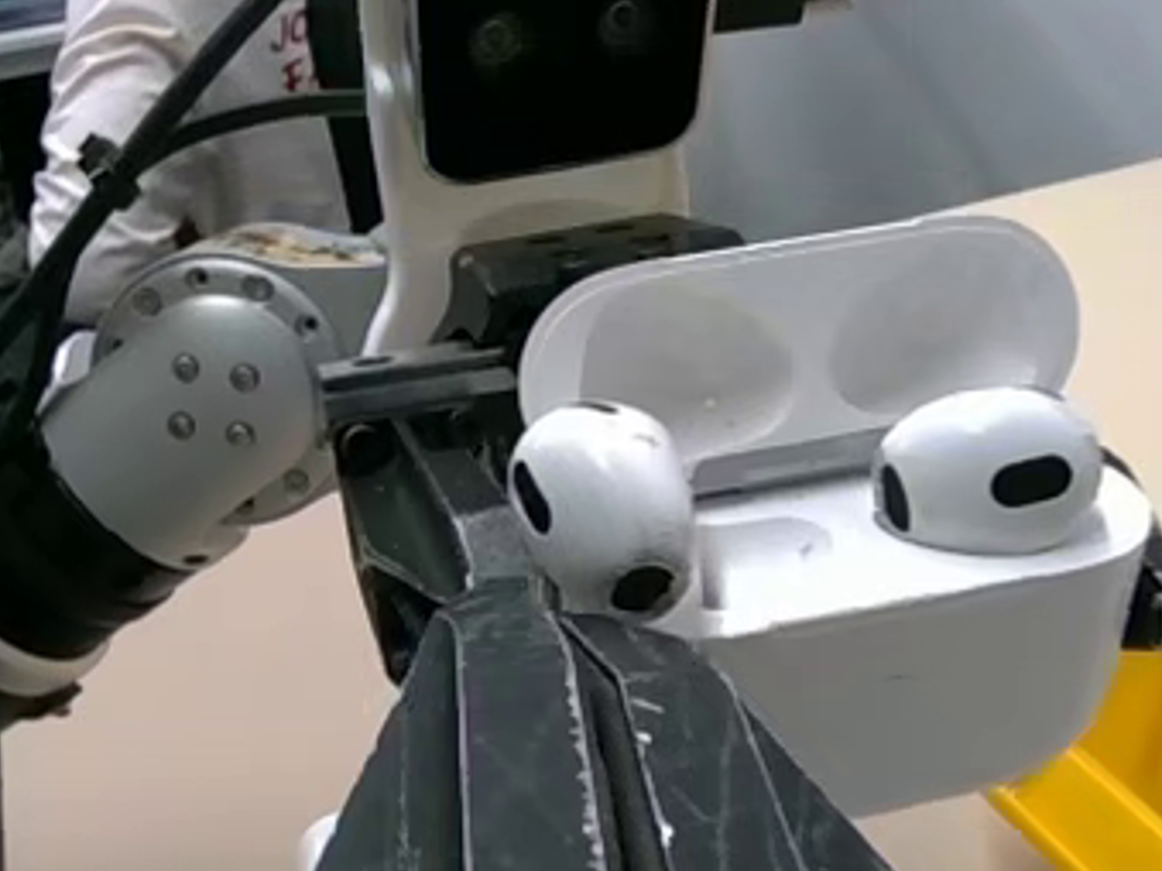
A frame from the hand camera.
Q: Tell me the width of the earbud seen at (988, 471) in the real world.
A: 19 millimeters
